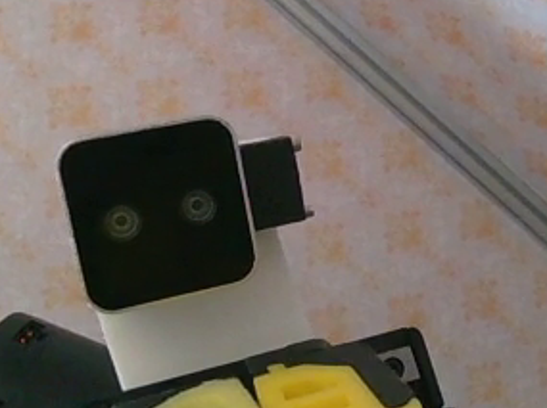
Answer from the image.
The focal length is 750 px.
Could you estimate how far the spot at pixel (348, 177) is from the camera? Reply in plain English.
The distance between the lens and the spot at pixel (348, 177) is 85.8 centimeters.

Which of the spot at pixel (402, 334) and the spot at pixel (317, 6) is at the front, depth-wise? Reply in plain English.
In this photo, of the spot at pixel (402, 334) and the spot at pixel (317, 6), the one closer to the camera is the spot at pixel (402, 334).

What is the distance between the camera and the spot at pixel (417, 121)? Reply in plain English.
The distance from the camera to the spot at pixel (417, 121) is 86.0 centimeters.

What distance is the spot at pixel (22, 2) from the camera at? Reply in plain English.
The spot at pixel (22, 2) sits 81.4 centimeters from the camera.

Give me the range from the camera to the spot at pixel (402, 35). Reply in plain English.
The range from the camera to the spot at pixel (402, 35) is 78.8 centimeters.

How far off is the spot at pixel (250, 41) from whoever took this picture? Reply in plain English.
The spot at pixel (250, 41) sits 85.4 centimeters from the camera.

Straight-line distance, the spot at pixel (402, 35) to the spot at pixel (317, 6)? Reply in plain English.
The spot at pixel (402, 35) and the spot at pixel (317, 6) are 11.4 centimeters apart.

